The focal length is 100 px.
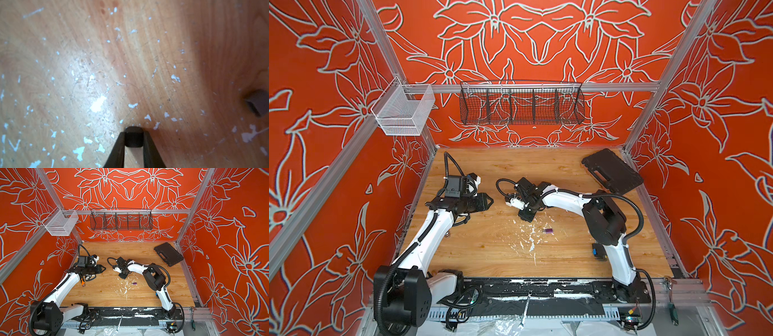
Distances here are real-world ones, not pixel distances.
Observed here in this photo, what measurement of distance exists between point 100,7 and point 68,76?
6.4 cm

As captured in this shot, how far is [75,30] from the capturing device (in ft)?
0.284

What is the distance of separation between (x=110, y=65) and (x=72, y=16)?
5.1 centimetres

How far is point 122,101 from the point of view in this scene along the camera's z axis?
0.095 metres

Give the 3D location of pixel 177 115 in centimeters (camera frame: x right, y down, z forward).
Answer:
(4.0, 2.7, 9.4)

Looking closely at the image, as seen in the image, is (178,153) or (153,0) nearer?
(153,0)

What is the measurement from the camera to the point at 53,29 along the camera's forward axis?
8.8cm

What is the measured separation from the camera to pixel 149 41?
0.275 feet

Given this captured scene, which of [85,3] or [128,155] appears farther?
[128,155]

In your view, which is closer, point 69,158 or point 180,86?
point 180,86

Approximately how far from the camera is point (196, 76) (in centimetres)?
8.7

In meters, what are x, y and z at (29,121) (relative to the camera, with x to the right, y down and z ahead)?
(-0.111, 0.037, 0.107)

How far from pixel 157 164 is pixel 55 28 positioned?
0.127m

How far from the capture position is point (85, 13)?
0.083 m

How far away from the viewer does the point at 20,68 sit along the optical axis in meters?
0.096

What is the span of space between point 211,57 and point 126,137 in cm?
10.0

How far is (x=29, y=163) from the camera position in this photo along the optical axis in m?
0.117

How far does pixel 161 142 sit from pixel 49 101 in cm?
11.8

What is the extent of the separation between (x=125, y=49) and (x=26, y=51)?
95 millimetres

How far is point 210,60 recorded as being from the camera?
0.083 meters

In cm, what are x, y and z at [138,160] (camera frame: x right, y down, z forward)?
(0.5, 7.3, 10.6)
